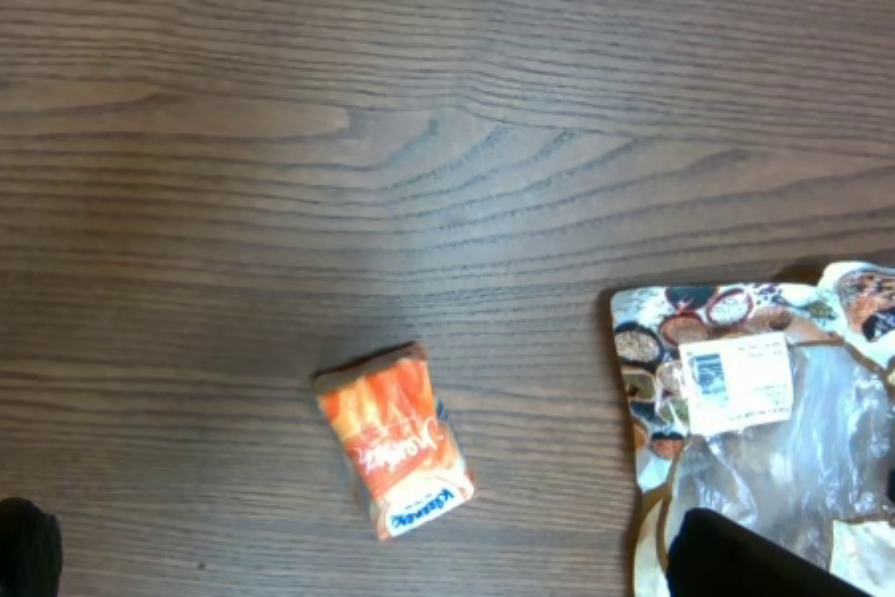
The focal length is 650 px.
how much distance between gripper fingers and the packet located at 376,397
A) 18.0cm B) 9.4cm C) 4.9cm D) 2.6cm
A
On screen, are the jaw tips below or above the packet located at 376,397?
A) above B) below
B
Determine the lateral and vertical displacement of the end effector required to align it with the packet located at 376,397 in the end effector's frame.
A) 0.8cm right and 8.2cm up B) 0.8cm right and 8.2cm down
B
